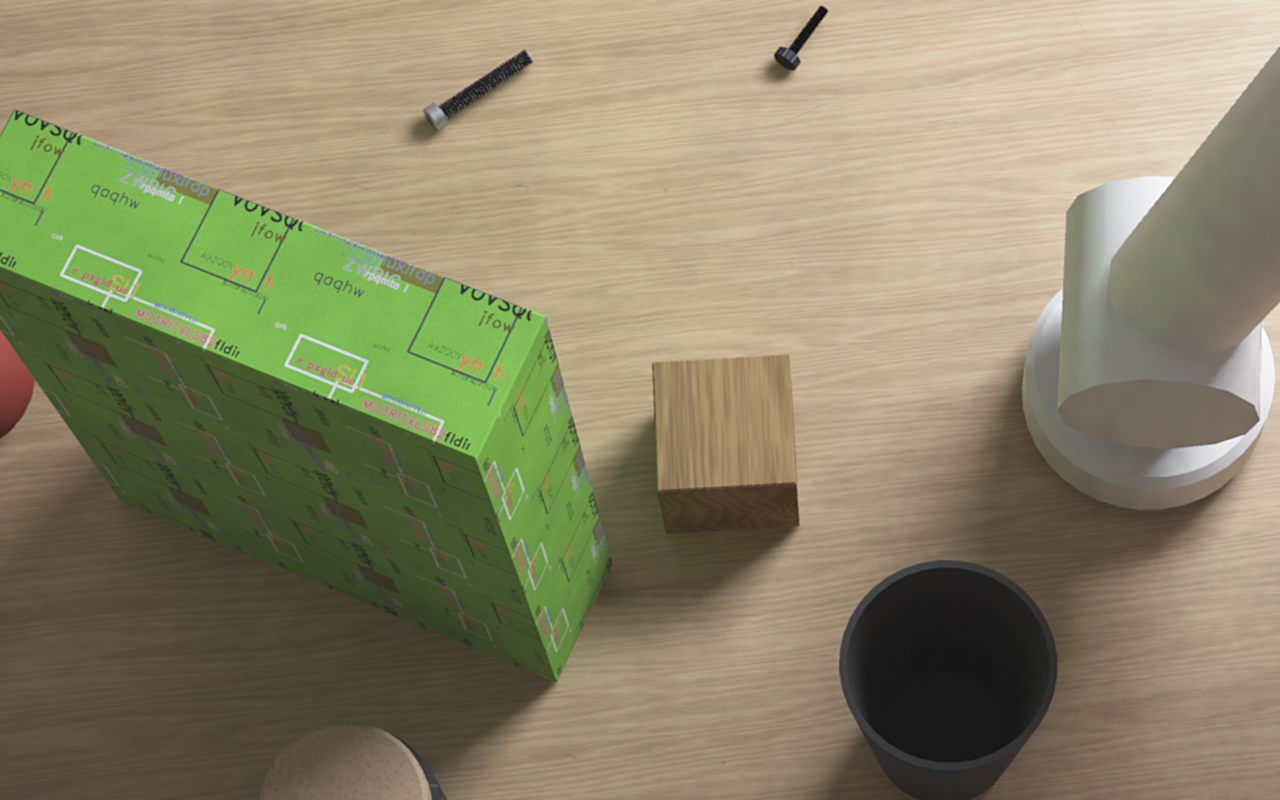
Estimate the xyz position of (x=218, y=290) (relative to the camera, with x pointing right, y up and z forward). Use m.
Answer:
(-0.147, 0.038, 1.119)

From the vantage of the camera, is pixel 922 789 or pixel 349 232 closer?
pixel 922 789

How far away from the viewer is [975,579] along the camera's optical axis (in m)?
1.257

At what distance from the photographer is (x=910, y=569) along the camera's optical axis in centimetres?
125.2

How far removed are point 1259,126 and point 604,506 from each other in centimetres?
39.0

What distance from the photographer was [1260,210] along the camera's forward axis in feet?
3.703

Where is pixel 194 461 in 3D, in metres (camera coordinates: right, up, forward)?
(-0.176, -0.024, 1.272)

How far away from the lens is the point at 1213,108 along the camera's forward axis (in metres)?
1.431

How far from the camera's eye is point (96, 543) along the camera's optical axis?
139.8cm

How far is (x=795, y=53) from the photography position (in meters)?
1.447

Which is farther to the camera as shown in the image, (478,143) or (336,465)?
(478,143)

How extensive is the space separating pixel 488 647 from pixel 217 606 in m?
0.122

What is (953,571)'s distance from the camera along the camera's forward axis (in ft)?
4.115

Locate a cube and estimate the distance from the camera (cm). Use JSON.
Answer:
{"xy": [725, 444], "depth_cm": 133.2}

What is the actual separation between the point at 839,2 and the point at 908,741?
346 millimetres

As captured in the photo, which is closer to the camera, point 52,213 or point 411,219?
point 52,213

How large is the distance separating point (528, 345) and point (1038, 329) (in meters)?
0.333

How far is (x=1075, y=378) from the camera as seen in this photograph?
126.8 centimetres
